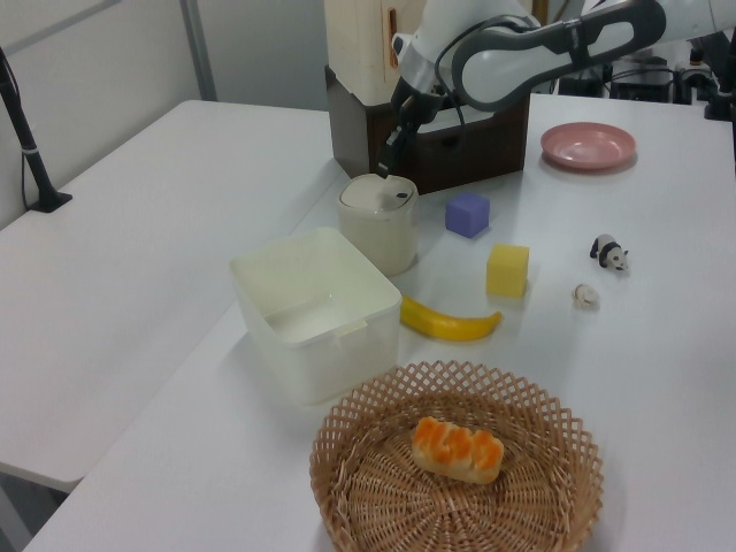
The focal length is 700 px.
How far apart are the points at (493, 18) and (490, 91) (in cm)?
12.9
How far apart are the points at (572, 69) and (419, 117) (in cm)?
26.3
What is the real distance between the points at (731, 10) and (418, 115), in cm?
42.8
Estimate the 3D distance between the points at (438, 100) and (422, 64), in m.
0.068
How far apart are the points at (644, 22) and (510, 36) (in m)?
0.157
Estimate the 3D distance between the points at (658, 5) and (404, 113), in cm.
38.1
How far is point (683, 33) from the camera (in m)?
0.837
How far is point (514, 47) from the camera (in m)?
0.862
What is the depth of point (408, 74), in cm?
101.7
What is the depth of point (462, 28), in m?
0.947
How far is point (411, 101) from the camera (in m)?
1.041
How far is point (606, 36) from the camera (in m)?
0.828
